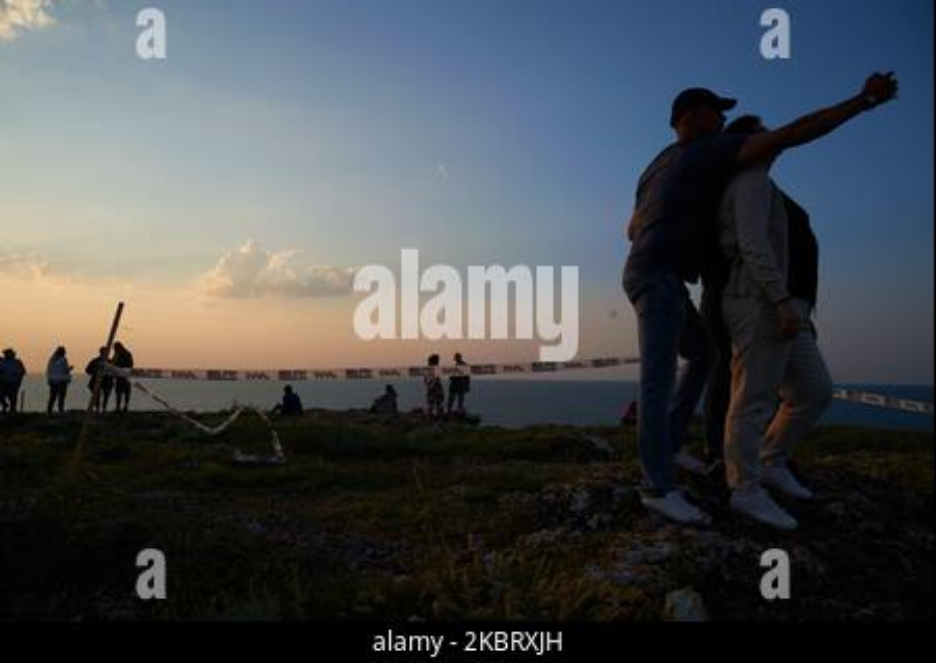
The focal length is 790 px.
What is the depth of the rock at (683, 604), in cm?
360.7
